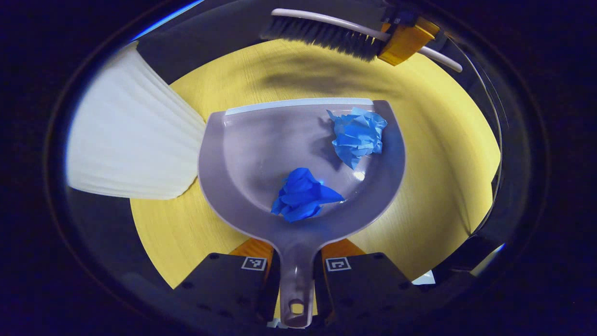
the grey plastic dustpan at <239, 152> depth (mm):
151
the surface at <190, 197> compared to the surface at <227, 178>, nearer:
surface at <227, 178>
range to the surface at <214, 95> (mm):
224
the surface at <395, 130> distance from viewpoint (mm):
125
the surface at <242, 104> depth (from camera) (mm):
210
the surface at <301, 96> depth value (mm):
207
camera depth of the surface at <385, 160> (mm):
132
